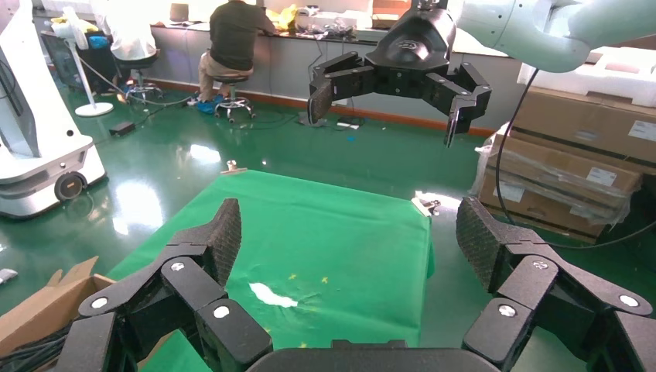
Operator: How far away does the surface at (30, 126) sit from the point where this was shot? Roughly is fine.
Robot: Approx. 184 cm.
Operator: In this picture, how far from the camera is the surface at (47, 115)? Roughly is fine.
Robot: Approx. 189 cm.
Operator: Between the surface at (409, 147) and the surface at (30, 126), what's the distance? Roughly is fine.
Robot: Approx. 251 cm.
